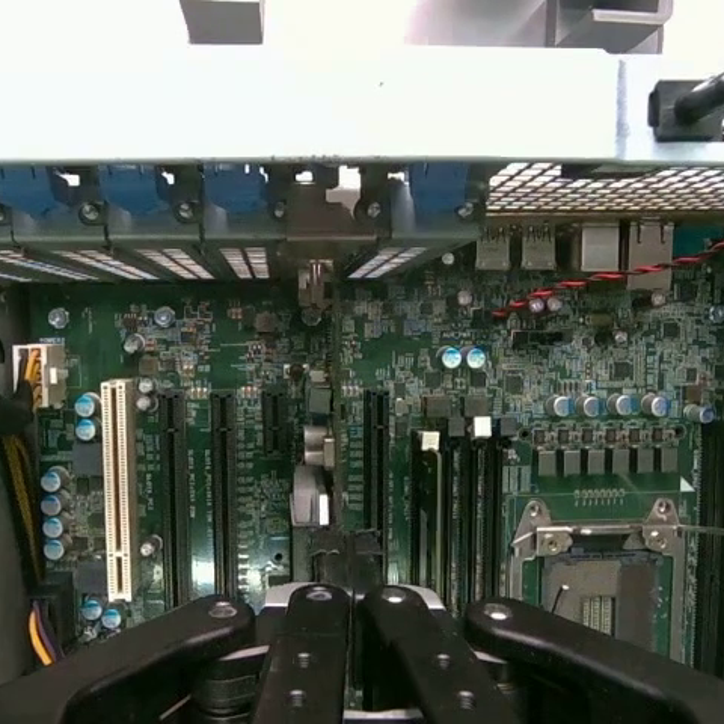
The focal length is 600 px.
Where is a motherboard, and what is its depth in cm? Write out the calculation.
Location: (516, 453)
Edges: (40, 439), (706, 459)
Span in pixels = sqrt((706 - 40)^2 + (459 - 439)^2) = 666 px
True span ≈ 27.7 cm
Depth = focal length * true span / span in pixels = 600 * 27.7 / 666 = 25.0 cm
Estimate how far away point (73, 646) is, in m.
0.234
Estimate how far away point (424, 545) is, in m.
0.238
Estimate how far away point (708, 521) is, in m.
0.246
